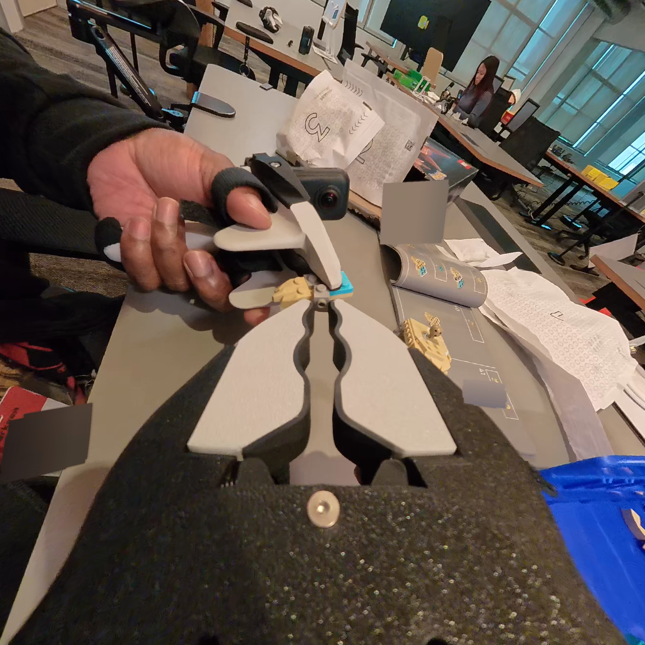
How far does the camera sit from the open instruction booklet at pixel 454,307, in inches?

14.1 in

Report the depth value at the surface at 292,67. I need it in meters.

1.521 m

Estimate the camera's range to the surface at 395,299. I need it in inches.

12.6 in

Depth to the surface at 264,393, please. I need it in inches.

3.0 in

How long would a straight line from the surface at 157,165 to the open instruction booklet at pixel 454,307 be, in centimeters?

34.5 cm

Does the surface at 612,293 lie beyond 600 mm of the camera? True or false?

true

